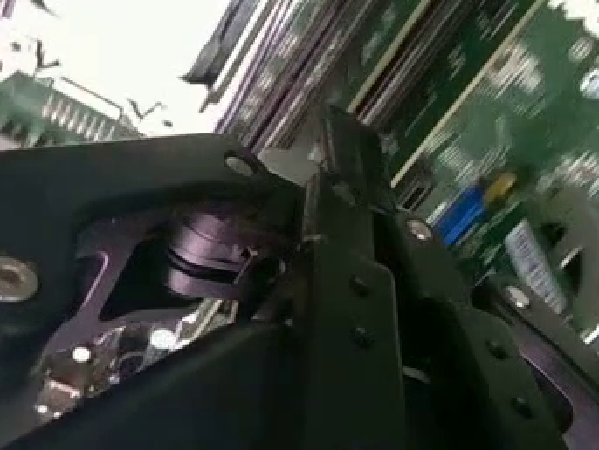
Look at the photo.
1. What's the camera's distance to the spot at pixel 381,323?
about 9.2cm
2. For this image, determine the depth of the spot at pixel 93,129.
about 20.6cm
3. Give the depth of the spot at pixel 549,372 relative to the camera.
about 11.4cm
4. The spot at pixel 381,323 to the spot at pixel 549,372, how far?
about 3.9cm
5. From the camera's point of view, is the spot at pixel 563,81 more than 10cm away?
yes
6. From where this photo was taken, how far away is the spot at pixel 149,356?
about 25.5cm
